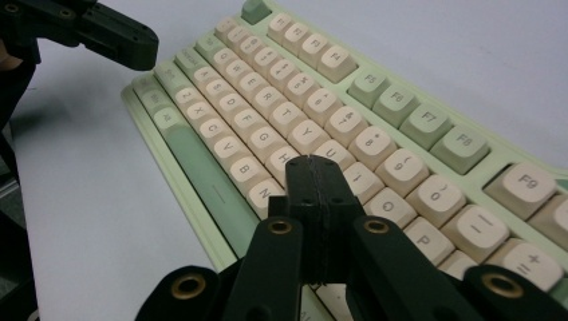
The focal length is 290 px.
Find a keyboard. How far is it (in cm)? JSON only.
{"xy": [302, 113], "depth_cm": 16.3}
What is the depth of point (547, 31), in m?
0.20
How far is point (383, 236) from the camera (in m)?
0.07
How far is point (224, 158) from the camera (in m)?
0.16
